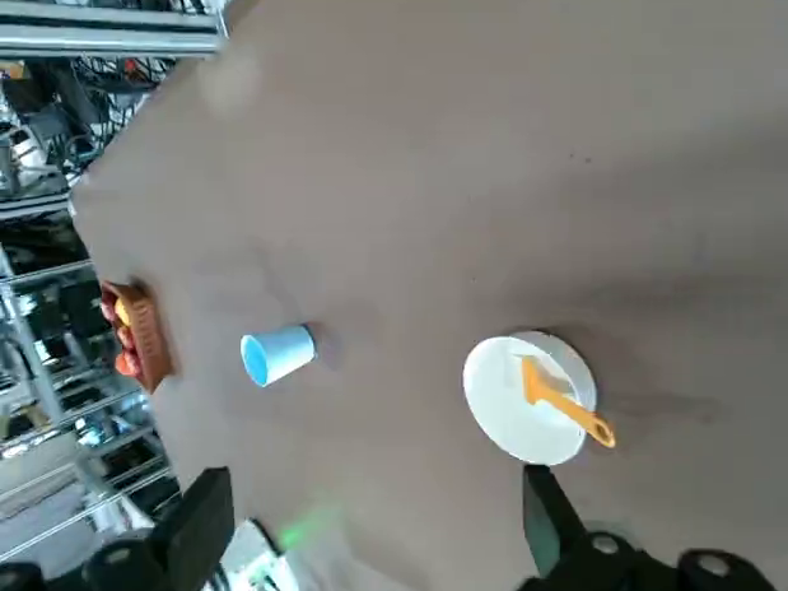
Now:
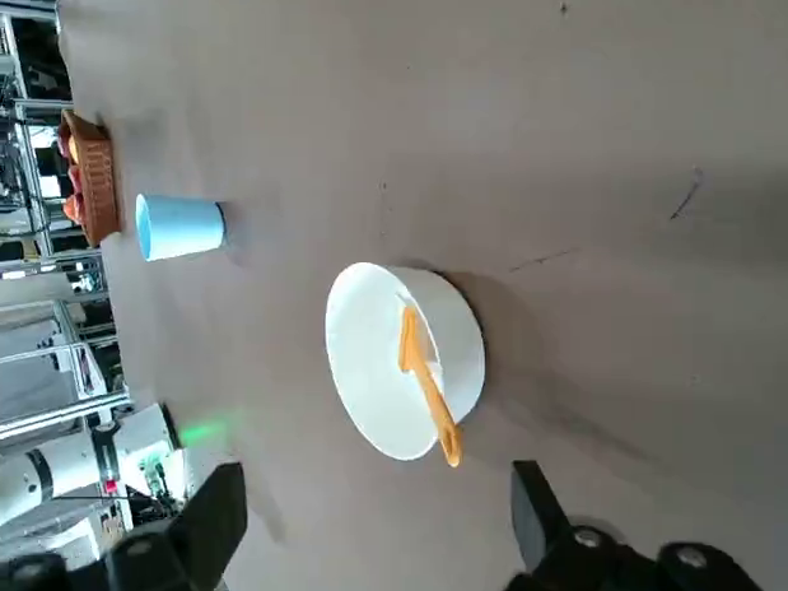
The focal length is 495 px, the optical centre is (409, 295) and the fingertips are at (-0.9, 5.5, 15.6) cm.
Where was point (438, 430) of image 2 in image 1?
[586, 428]
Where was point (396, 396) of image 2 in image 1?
[529, 423]
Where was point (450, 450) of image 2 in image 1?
[604, 437]
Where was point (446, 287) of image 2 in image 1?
[550, 338]
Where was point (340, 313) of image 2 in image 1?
[474, 378]
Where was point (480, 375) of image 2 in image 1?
[593, 390]
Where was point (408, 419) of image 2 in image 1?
[546, 435]
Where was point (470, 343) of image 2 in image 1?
[582, 369]
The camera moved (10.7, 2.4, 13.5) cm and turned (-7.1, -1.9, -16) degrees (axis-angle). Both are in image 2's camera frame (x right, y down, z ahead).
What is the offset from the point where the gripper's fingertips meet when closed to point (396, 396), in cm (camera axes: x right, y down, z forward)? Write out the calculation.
Match in image 1: (529, 423)
Lens distortion: small
With the camera's turn undone = (529, 423) rotated by (7.1, 1.9, 16) degrees = (512, 390)
Shift in x = 512 - 396 = 116 px
Pixels from centre = 512 - 409 = 103 px
Depth = (focal length × move right - pixels from centre × move ahead) / shift = (495 × 10.7 - 103 × 13.5) / 116 = (5296.5 - 1390.5) / 116 = 3906 / 116 = 33.7 cm
Right of the camera = (x - centre x) × depth / focal length = (396 - 409) × 33.7 / 495 = -0.9 cm
Down from the camera = (y - centre y) × depth / focal length = (396 - 295) × 33.7 / 495 = 6.9 cm
From the fingertips = (right, down, depth) - fingertips = (-0.9, 6.9, 33.7) - (-0.9, 5.5, 15.6) = (0.0, 1.4, 18.1) cm
Between the fingers? no
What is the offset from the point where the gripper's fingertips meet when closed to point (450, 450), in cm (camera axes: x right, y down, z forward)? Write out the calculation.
Match in image 1: (604, 437)
Lens distortion: small
With the camera's turn undone = (604, 437) rotated by (7.1, 1.9, 16) degrees = (579, 423)
Shift in x = 579 - 450 = 129 px
Pixels from centre = 579 - 409 = 170 px
Depth = (focal length × move right - pixels from centre × move ahead) / shift = (495 × 10.7 - 170 × 13.5) / 129 = (5296.5 - 2295) / 129 = 3001.5 / 129 = 23.3 cm
Right of the camera = (x - centre x) × depth / focal length = (450 - 409) × 23.3 / 495 = 1.9 cm
Down from the camera = (y - centre y) × depth / focal length = (450 - 295) × 23.3 / 495 = 7.3 cm
From the fingertips = (right, down, depth) - fingertips = (1.9, 7.3, 23.3) - (-0.9, 5.5, 15.6) = (2.8, 1.8, 7.7) cm
Between the fingers? no
